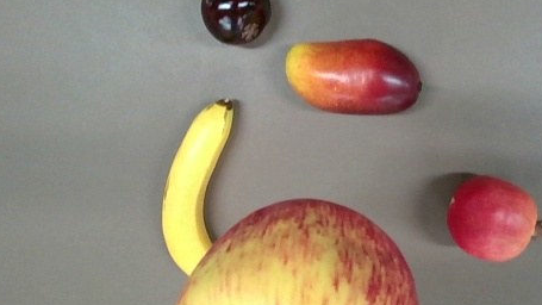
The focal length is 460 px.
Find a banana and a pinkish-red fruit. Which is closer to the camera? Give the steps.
Banana: at (182, 213), depth ≈ 44.1 cm
Pinkish-red fruit: at (492, 221), depth ≈ 39.6 cm
Comparison: 39.6 < 44.1
Answer: pinkish-red fruit
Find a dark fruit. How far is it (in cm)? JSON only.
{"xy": [236, 6], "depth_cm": 39.0}
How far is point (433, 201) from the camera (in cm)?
46.8
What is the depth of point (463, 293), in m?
0.49
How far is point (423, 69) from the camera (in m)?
0.44
